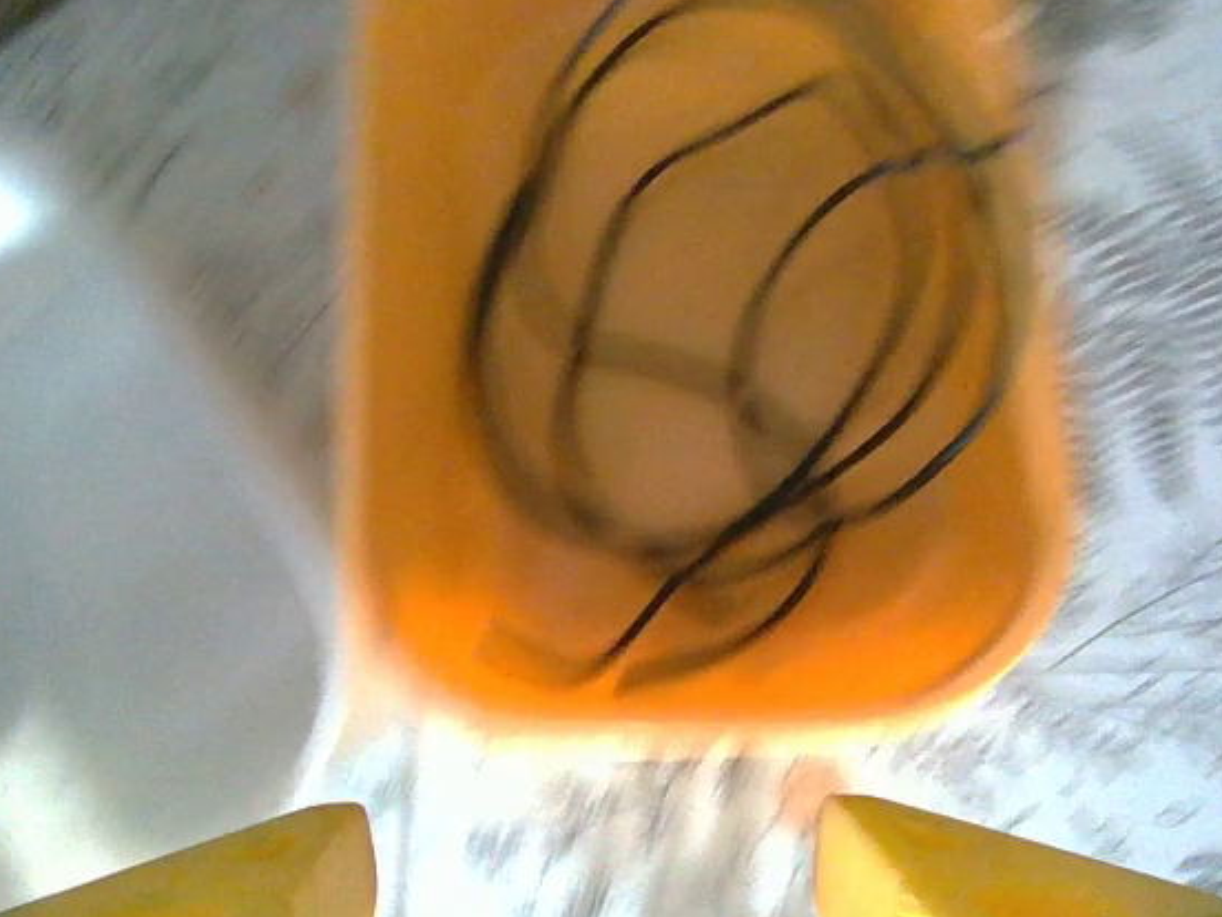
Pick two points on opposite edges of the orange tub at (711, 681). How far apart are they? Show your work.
True span: about 16.5 cm
Edge pixels: (342, 367), (1059, 367)
Span in pixels = 1059 - 342 = 717 px
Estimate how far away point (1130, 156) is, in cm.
24.3
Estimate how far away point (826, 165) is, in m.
0.259
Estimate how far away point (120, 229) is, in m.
0.329
